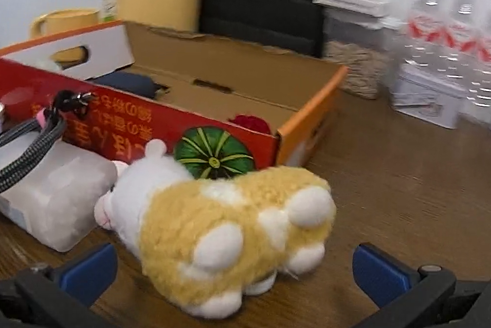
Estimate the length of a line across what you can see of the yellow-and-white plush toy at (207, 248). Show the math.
Actual span: about 6.6 cm
Opposite edges: (194, 315), (221, 180)
Apparent span = sqrt((221 - 194)^2 + (315 - 180)^2) = 138 px
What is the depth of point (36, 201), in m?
0.185
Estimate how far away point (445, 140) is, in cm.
43.4
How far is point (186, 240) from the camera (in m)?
0.144
